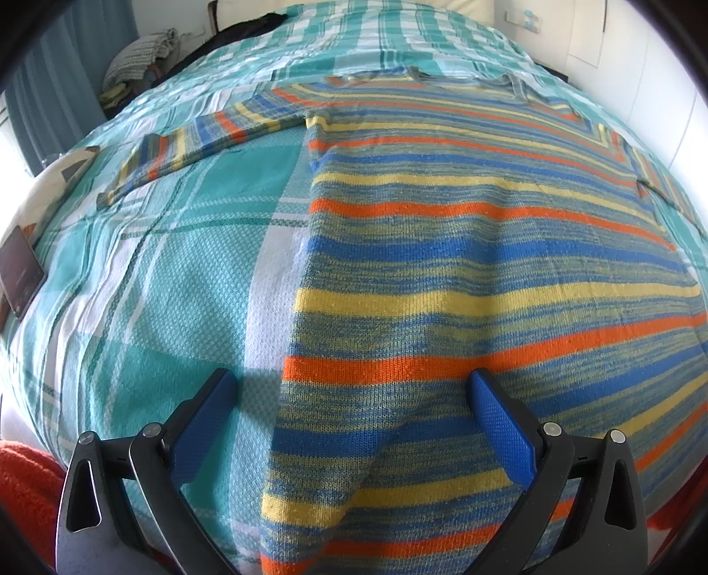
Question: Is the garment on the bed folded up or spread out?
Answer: The garment is spread out across the bed.

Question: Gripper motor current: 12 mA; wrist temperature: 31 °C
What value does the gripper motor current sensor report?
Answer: The gripper motor current sensor reports 12 mA.

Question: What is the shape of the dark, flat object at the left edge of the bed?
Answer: Rectangular with rounded corners

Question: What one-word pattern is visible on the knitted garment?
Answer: Striped

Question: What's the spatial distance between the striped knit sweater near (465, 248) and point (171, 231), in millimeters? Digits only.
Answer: 170

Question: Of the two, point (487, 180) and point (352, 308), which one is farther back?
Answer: point (487, 180)

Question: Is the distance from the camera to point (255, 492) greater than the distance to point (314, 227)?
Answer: no

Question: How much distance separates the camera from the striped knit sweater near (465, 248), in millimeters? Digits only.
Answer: 117

